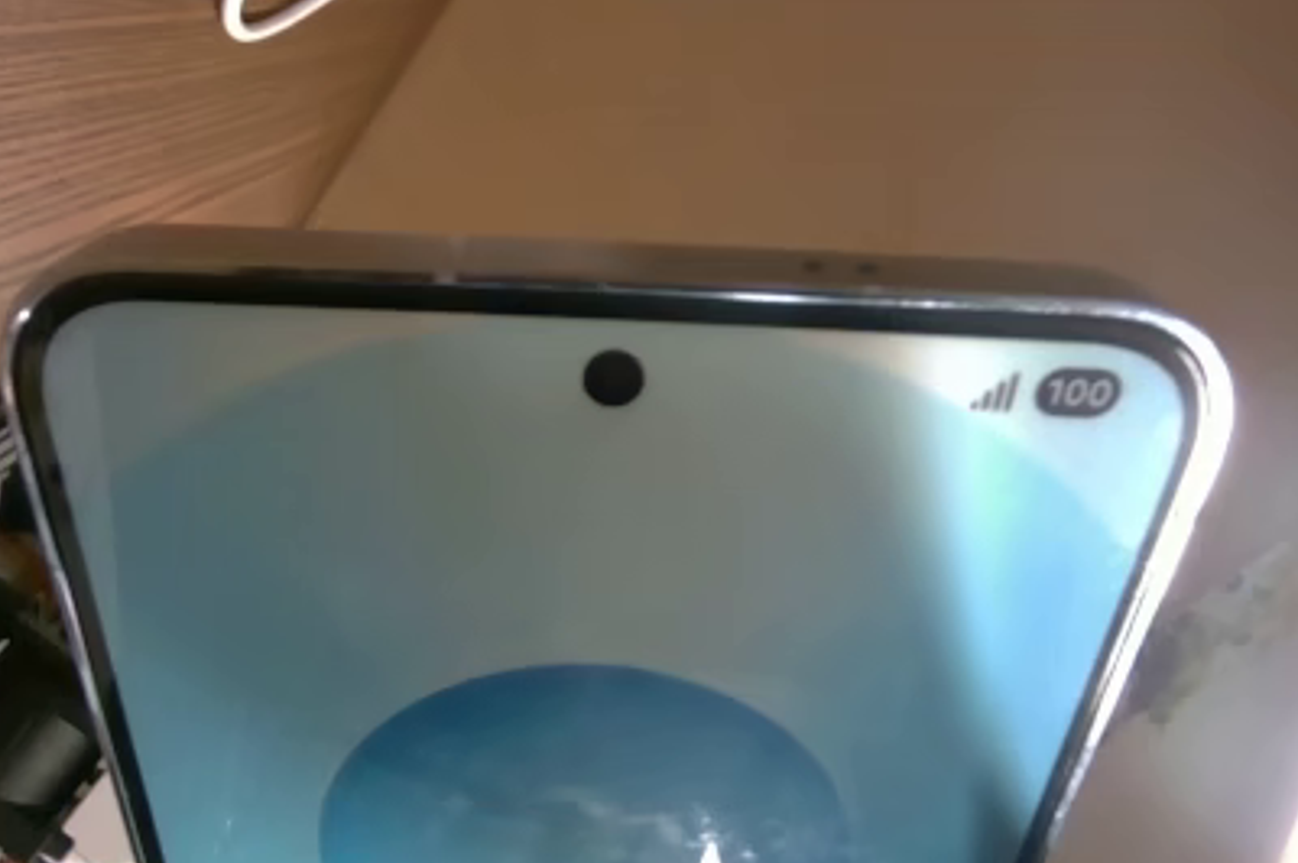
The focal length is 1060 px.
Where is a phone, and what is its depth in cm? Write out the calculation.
Pixel: (618, 559)
Opposite edges: (89, 684), (1117, 684)
Apparent size = 1117 - 89 = 1028 px
Actual size ~ 7.3 cm
Depth = focal length * actual size / apparent size = 1060 * 7.3 / 1028 = 7.5 cm
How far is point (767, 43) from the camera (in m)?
0.74
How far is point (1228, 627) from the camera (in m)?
2.61
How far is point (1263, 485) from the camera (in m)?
0.84
